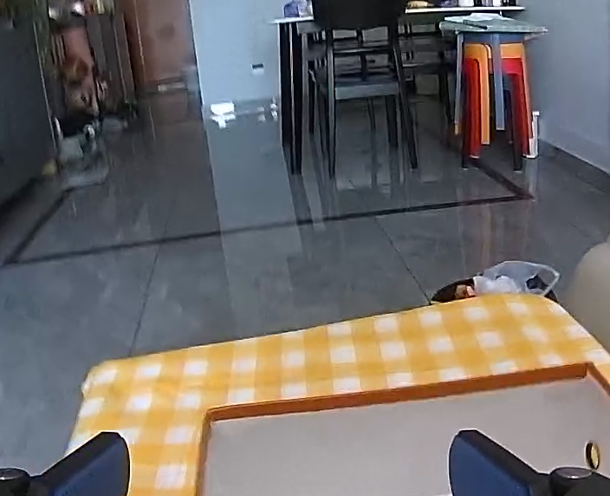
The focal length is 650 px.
<question>Does the camera see the surface at [202, 37] from a shorter distance than the surface at [484, 176]?</question>
<answer>No</answer>
<question>Report the depth value at the surface at [522, 203]. In m, please.</question>
<answer>I'd say 2.43 m.</answer>
<question>How far is the surface at [206, 212] from me, looking through this camera, in m?</question>
<answer>Maybe 2.63 m.</answer>
<question>How far away from the viewer does the surface at [203, 249] sit, in m?</question>
<answer>The camera is 2.26 m from the surface at [203, 249].</answer>
<question>which is deeper the surface at [372, 4] or the surface at [481, 391]</question>
<answer>the surface at [372, 4]</answer>
<question>How far apart are the surface at [484, 176] and the surface at [481, 391] in real space, point to point, in m?</question>
<answer>approx 2.45 m</answer>
